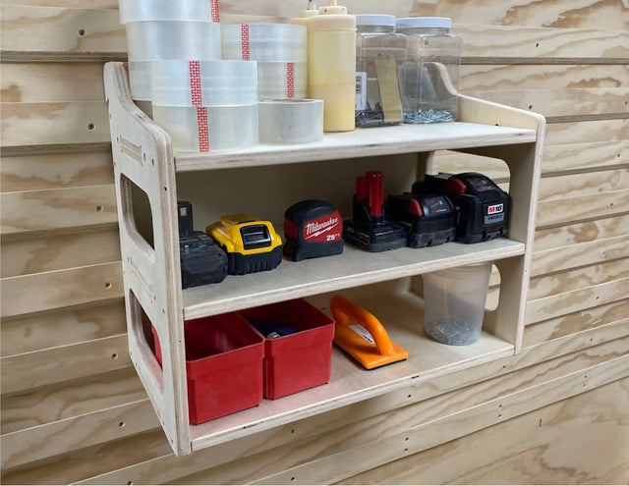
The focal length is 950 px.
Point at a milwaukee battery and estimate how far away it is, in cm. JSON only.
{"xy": [472, 204], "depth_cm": 120.1}
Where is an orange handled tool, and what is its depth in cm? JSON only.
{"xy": [363, 335], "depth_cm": 126.0}
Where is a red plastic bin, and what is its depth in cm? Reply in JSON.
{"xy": [221, 365], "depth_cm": 109.8}
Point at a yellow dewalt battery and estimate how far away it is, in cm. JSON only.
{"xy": [247, 243], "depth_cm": 110.3}
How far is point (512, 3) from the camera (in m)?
1.449
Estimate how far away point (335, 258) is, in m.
1.164
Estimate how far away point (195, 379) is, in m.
1.085
